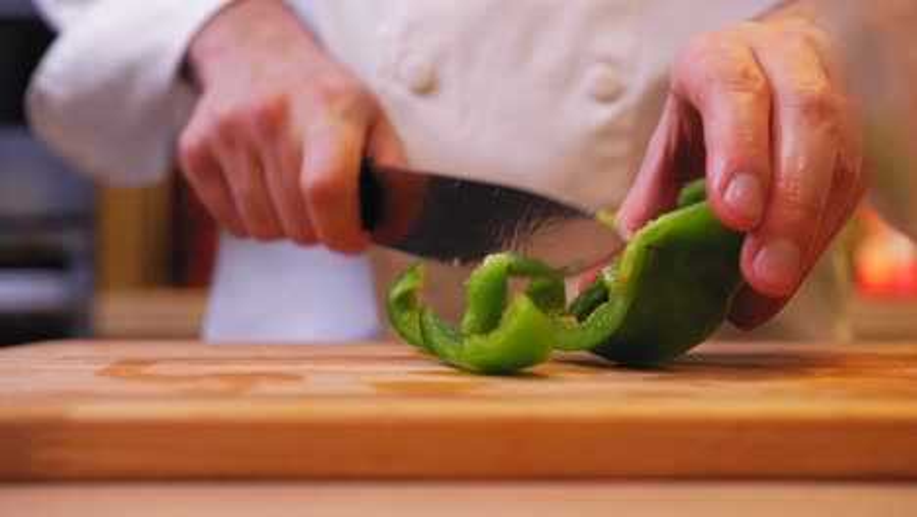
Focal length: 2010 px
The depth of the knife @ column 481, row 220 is 28.0 inches.
